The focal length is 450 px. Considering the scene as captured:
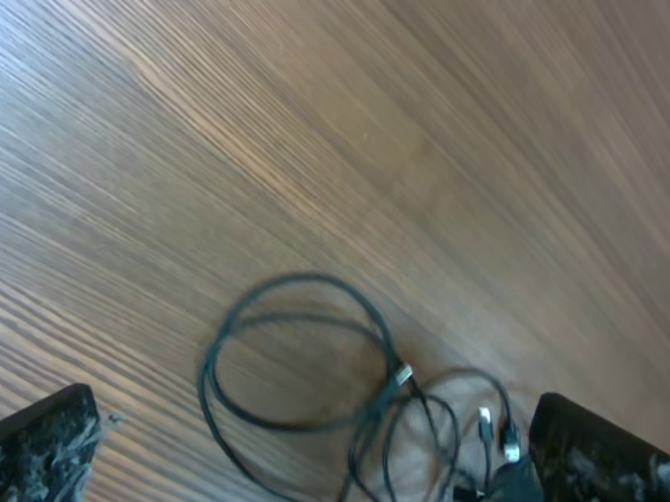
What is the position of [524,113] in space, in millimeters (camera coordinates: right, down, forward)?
(144, -105, 348)

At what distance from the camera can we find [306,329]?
0.968 ft

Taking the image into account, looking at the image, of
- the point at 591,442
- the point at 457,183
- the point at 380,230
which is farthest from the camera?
the point at 457,183

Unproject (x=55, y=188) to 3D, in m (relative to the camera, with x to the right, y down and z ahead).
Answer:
(-0.143, -0.032, 0.225)

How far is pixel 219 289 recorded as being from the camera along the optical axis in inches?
10.53

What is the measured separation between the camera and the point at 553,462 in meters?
0.088

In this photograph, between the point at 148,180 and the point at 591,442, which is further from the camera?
the point at 148,180

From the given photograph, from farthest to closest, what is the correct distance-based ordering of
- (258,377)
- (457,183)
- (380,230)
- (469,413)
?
(469,413) → (457,183) → (380,230) → (258,377)

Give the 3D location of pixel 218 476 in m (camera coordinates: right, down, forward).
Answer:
(-0.074, 0.143, 0.283)

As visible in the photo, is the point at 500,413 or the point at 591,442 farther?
the point at 500,413

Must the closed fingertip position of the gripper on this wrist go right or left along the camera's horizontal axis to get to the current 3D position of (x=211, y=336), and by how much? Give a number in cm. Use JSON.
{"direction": "left", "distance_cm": 7.0}

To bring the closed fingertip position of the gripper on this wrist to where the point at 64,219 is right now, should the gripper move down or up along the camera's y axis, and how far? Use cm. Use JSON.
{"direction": "up", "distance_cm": 5.0}

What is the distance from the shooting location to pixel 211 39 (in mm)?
248

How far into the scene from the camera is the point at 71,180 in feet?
0.748

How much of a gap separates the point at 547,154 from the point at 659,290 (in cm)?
20.8

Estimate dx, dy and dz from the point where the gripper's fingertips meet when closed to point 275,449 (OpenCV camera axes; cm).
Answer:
(-3.5, 9.8, 20.2)

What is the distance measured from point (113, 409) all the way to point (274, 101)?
200mm

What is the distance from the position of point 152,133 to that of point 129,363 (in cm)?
12.9

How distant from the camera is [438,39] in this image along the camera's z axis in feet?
1.012

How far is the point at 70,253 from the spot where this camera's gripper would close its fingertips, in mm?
195

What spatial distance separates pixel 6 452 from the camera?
0.217 ft

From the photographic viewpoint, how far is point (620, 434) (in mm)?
74

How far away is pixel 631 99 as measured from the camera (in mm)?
397

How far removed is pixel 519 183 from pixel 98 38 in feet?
0.982

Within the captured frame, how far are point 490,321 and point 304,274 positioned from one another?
6.48 inches

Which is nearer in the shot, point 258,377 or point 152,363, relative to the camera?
point 152,363

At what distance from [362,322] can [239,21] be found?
20.2 centimetres
